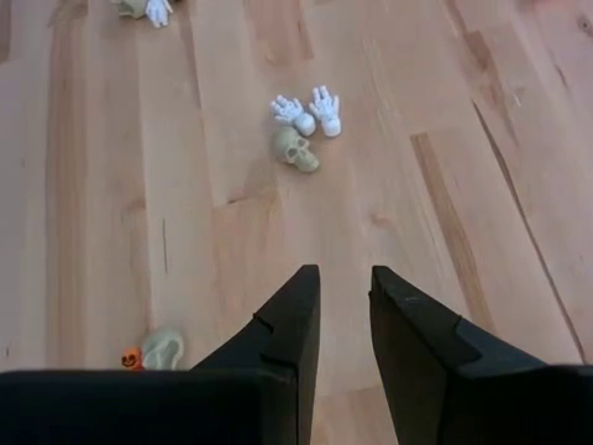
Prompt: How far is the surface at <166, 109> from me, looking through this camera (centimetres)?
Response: about 29.4 centimetres

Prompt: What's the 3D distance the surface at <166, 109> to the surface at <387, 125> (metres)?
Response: about 0.159 metres

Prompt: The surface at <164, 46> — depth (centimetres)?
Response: about 31.6 centimetres

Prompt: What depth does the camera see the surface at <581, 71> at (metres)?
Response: about 0.236 metres

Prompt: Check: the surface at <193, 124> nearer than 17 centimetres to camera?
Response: no

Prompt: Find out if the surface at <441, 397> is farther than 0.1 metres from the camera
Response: no

